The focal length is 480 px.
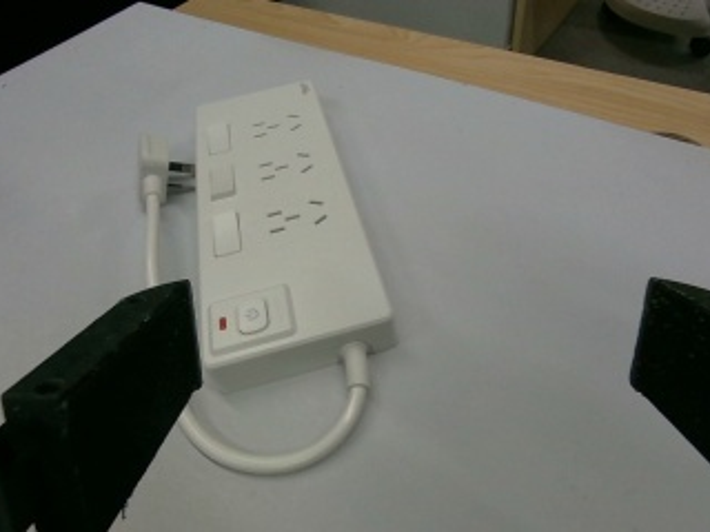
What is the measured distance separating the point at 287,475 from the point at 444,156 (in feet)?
0.696

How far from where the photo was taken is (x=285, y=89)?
0.340m

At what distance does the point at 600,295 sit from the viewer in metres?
0.230

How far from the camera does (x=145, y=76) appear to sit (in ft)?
1.414

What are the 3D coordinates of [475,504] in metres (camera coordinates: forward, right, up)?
(0.181, 0.046, -0.090)

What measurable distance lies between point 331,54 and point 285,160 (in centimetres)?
17.5

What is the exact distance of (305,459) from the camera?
0.193 metres

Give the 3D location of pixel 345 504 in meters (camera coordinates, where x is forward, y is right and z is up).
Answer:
(0.187, -0.004, -0.093)

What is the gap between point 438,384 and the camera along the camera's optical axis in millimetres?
213

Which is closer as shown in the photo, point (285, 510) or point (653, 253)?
point (285, 510)

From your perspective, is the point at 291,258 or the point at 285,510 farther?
the point at 291,258

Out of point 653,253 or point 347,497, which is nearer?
point 347,497

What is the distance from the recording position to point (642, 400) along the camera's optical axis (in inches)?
7.72

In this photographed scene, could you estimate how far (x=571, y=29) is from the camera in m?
1.569

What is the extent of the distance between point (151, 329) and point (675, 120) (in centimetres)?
38.8

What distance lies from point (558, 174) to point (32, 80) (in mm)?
467

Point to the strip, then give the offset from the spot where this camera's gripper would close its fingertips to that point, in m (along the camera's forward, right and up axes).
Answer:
(274, 233), offset (0.139, -0.054, 0.023)

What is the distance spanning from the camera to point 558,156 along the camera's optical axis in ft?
0.977
